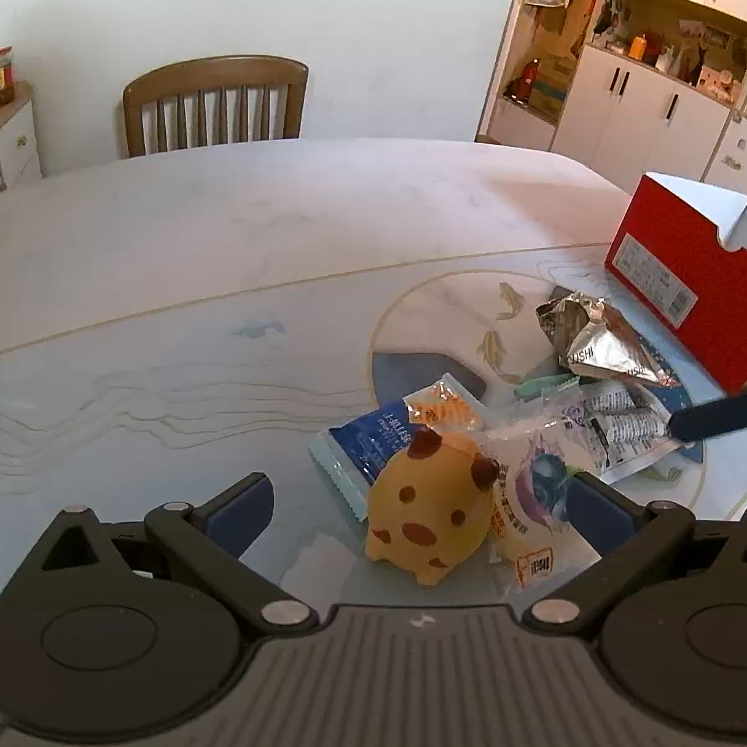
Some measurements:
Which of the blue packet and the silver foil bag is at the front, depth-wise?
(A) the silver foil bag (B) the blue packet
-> B
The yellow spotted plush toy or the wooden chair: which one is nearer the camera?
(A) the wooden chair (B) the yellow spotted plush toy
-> B
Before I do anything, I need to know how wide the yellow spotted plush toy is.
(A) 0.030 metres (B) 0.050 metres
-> B
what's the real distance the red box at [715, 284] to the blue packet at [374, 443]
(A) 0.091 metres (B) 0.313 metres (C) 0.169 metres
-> B
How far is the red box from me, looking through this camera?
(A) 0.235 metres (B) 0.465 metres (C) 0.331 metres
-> C
